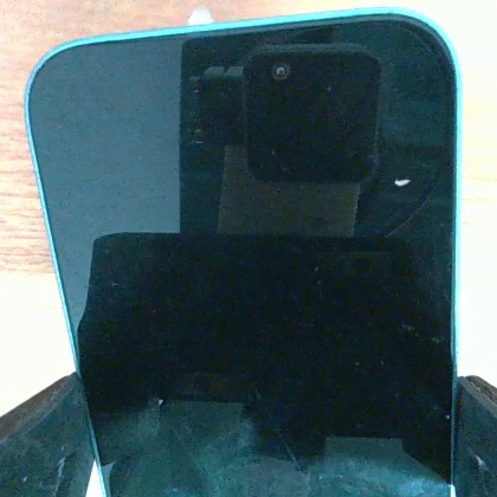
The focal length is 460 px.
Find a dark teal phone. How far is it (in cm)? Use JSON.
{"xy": [247, 178], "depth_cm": 7.7}
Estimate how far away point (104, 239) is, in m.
0.081
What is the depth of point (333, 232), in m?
0.079
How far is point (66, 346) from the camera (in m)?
0.130
